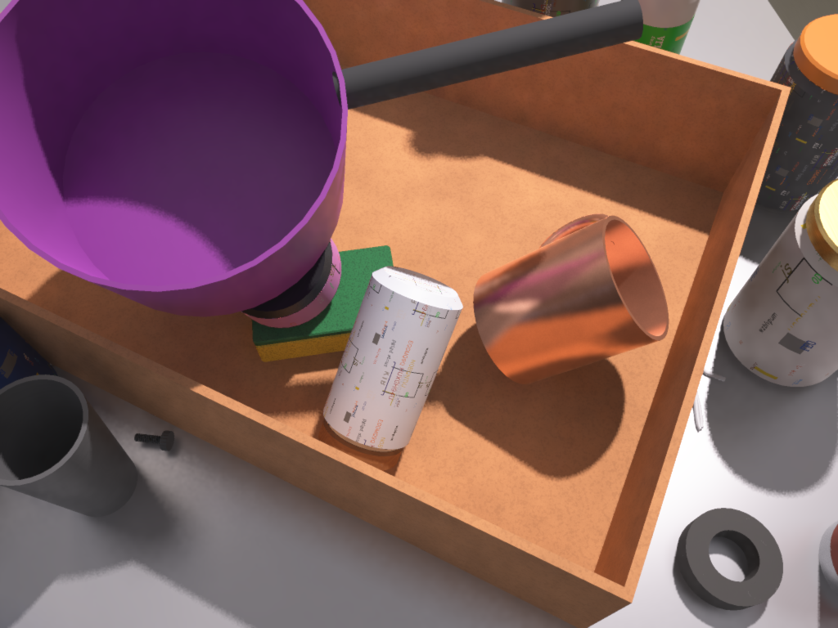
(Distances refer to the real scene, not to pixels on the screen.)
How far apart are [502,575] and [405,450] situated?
4.61 inches

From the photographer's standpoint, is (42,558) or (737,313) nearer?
(42,558)

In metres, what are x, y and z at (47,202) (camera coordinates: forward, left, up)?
(0.440, 0.236, 0.071)

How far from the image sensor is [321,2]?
652mm

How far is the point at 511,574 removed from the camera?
40.6cm

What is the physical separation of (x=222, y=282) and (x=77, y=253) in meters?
0.14

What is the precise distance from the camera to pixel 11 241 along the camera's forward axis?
1.954 ft

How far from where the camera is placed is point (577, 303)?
0.43m

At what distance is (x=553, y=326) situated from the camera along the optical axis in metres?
0.45

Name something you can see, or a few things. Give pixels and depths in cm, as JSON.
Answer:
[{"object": "cup", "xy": [49, 436], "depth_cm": 45.5}, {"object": "pot", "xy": [209, 135], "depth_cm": 48.6}]

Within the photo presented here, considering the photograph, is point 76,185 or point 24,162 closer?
point 24,162

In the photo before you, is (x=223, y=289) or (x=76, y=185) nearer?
(x=223, y=289)

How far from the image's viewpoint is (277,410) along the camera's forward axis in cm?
51.5

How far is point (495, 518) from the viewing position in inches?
18.67

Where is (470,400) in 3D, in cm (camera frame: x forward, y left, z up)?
(51.9, -3.9, -6.5)

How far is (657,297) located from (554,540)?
0.598 feet

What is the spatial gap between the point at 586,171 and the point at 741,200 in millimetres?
170

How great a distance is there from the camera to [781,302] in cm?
46.4
